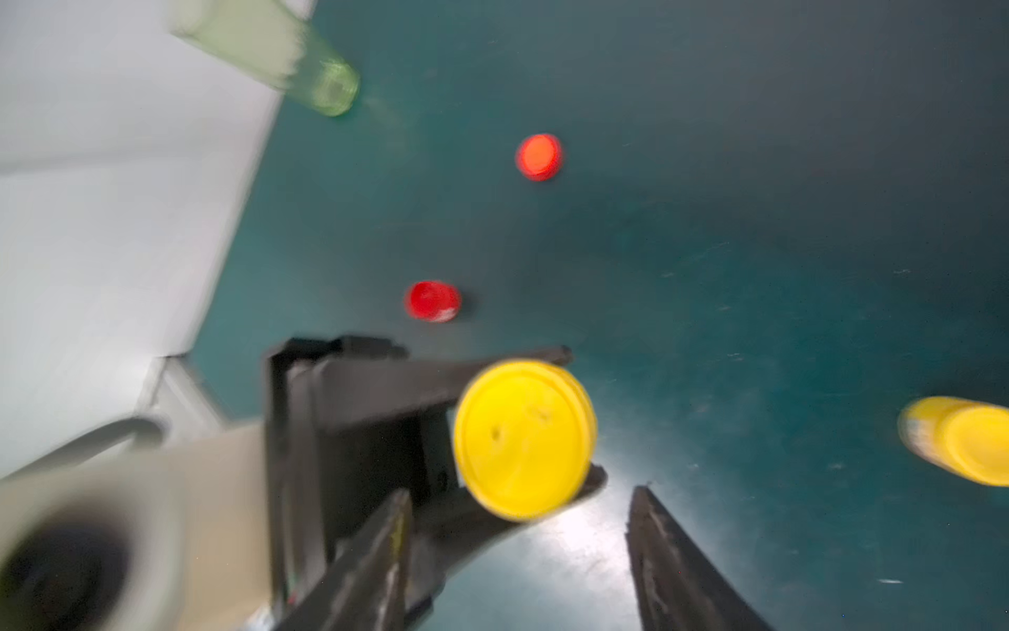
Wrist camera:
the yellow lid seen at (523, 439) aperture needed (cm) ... 3.4
